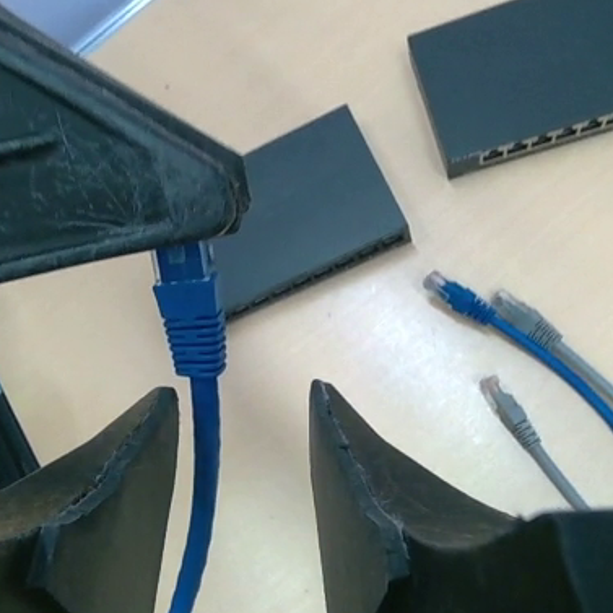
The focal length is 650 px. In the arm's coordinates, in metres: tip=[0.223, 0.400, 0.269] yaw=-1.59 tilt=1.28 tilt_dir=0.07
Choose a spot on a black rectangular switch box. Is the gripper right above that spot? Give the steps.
Black rectangular switch box: at (607, 51)
Going straight down, the gripper lands at: (242, 399)
Error right in the picture ≈ 0.158 m
Error up in the picture ≈ 0.247 m
Picture right, in the arm's axes = (cos(yaw), sin(yaw)) = (cos(-1.59), sin(-1.59)) = (-0.019, -1.000)
Picture up, in the arm's axes = (-sin(yaw), cos(yaw)) = (1.000, -0.019)
Move = error right · picture right + error up · picture up = 0.158 · (-0.019, -1.000) + 0.247 · (1.000, -0.019) = (0.244, -0.163) m
Target = tip + move = (0.223, 0.400) + (0.244, -0.163) = (0.467, 0.237) m
Distance to move = √(0.244² + (-0.163)²) = 0.293 m
Lined up (within 0.02 m)? 0.293 ≥ 0.02, so no
